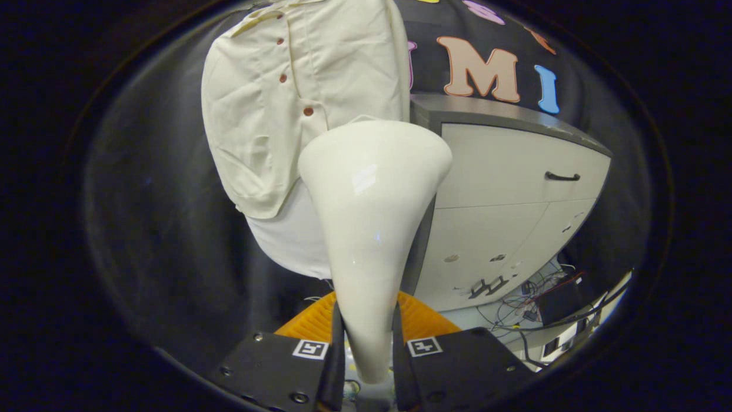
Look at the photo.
The spot at pixel 305,344 and the spot at pixel 360,329: which one is nearer to the camera? -> spot at pixel 305,344
The spot at pixel 411,331 and the spot at pixel 345,319: which one is nearer to the camera? -> spot at pixel 411,331
How much is the distance from the spot at pixel 415,314 to the spot at pixel 425,314, in centimeters? Just the number. -> 0.6
What's the distance to the spot at pixel 425,314 from the camera position, in centimeters? Just the number. -> 9.2
Looking at this photo, what's the depth of the spot at pixel 415,314, in centimeters? Just the number. -> 9.3
How far is the spot at pixel 323,323 from where the picture was taken, in centimeters? Just the number. -> 8.7
